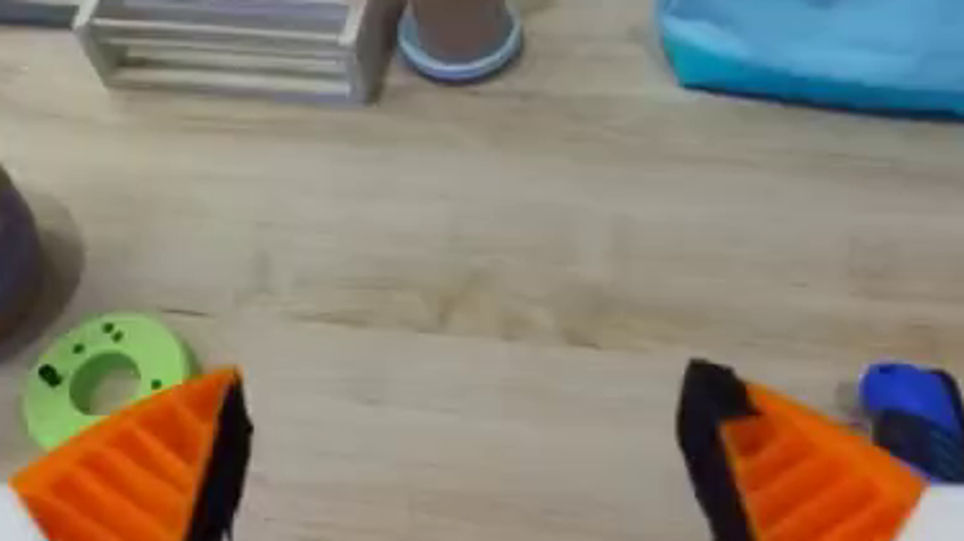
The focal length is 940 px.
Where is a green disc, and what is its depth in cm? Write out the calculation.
Pixel: (121, 342)
Opposite edges: (22, 408), (170, 332)
Size in pixels = √((170 − 22)² + (408 − 332)²) = 166 px
True size ≈ 8.5 cm
Distance = focal length × true size ÷ size in pixels = 940 × 8.5 ÷ 166 = 48.1 cm
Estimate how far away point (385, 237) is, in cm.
54.8
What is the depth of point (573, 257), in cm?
53.0
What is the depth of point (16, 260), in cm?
51.0
